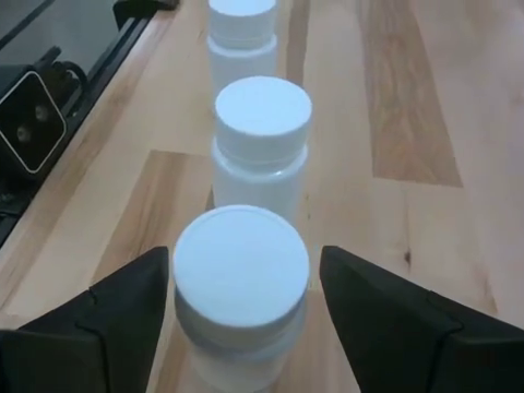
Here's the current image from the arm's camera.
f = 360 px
Prompt: Determine the physical width of the cap at pixel column 262, row 104. In cm, please.
Response: 3.2cm

Prompt: In terms of distance to the camera, which is greater: the bottle at pixel column 240, row 269 or the cap at pixel column 262, row 104?
Response: the cap

